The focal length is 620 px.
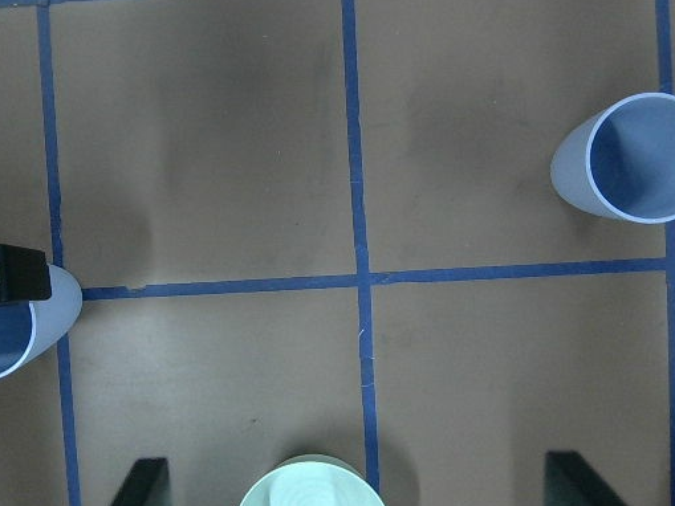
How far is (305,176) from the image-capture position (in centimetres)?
48.3

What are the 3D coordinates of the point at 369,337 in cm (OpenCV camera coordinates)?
(2.5, 6.7, 49.0)

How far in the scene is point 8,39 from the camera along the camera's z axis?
47.8cm

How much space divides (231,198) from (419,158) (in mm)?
151

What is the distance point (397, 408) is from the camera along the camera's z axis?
49.3 cm

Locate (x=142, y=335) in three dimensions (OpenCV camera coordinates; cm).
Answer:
(-15.7, 6.7, 49.1)

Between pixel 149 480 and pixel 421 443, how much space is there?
39.2 cm

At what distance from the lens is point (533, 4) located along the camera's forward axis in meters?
0.474

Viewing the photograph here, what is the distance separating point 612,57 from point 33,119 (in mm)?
453

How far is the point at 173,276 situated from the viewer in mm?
488

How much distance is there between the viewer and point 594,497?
12.5cm

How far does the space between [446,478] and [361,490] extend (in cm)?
6.8

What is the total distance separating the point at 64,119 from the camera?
48.2 cm

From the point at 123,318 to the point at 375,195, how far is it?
225 mm

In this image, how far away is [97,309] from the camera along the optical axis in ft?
1.609

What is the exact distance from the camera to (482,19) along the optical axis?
475 mm

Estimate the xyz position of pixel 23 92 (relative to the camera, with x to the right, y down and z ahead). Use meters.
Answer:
(-0.251, -0.129, 0.480)

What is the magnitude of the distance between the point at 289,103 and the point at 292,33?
0.177 ft
